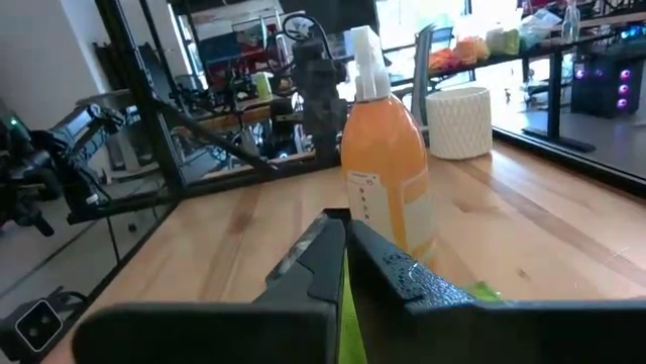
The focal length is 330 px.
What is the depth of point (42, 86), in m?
2.94
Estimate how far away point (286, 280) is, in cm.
6.6
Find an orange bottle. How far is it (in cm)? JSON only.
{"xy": [385, 163], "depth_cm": 30.0}
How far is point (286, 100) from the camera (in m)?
0.58
